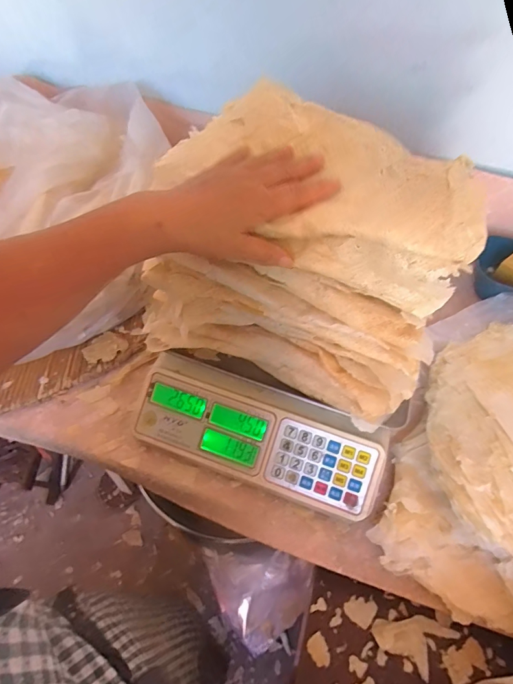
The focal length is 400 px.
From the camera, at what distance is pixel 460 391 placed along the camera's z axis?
55.4 cm

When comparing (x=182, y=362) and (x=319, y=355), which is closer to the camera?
(x=319, y=355)

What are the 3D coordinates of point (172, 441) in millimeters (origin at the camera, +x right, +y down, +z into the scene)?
(-106, 126, 504)

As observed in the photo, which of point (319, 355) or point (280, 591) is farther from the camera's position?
point (280, 591)

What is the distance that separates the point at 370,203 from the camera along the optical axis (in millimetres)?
314

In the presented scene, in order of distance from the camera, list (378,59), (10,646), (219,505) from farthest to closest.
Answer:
1. (378,59)
2. (219,505)
3. (10,646)

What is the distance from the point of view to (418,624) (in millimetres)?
462

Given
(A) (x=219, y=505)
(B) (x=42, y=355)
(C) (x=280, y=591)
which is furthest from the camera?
(C) (x=280, y=591)

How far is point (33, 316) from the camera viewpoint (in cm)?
27.9

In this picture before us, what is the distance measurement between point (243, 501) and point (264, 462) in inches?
2.48

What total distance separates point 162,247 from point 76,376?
1.168 feet

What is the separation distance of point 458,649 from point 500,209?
732 mm

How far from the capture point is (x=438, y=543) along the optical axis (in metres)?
0.46

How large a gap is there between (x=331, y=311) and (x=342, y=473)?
204 mm

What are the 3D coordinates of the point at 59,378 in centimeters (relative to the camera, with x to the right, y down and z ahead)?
(-28.5, 5.3, 57.5)

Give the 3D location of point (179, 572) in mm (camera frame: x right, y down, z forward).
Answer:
(-217, 653, 1125)

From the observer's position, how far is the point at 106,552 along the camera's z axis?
44.99 inches

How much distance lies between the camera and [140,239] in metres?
0.29

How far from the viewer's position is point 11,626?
0.551ft

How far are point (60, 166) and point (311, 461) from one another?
562mm

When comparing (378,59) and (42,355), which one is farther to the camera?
(378,59)

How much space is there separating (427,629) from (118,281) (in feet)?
1.92

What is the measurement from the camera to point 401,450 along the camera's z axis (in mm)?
532
